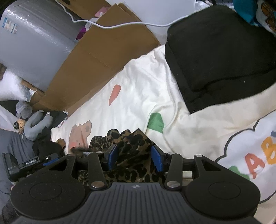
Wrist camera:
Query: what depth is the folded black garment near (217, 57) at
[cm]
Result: Its depth is about 18.4 cm.
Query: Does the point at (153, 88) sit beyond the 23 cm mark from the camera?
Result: Yes
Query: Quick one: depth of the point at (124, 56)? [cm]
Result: Depth: 46.0 cm.
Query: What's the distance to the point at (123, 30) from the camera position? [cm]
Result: I'd estimate 35.6 cm.
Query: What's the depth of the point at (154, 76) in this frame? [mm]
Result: 332 mm, roughly.
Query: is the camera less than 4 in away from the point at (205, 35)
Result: No
